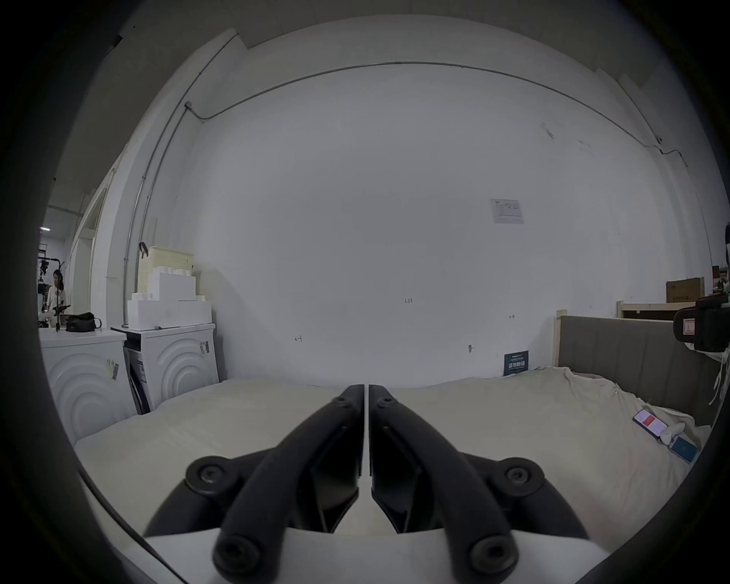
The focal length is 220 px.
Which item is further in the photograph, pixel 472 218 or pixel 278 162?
pixel 278 162

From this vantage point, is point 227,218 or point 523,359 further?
point 227,218

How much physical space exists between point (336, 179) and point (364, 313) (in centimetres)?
85.0

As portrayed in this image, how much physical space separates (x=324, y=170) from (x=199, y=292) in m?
1.283

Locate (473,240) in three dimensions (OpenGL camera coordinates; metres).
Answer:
(0.612, 0.299, -1.106)

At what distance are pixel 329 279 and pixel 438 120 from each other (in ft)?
4.471

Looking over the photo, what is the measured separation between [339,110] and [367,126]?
0.326 metres

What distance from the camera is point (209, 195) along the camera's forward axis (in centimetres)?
138.4

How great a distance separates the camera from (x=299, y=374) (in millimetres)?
1193

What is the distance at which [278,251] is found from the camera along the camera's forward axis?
1.254 meters

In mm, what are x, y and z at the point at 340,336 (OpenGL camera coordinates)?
(-140, -244, -1175)

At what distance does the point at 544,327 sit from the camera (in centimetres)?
101.2

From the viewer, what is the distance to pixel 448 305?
43.60 inches

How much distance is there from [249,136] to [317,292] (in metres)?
1.561

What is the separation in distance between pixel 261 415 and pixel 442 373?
92.4 cm

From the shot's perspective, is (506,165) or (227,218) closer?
(506,165)

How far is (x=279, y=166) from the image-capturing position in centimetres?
129.9

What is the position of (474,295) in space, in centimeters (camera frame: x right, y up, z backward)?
(59.6, -1.6, -109.1)

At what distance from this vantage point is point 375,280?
3.828 feet

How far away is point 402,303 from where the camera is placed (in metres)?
1.141

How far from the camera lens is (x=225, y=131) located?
1433 mm
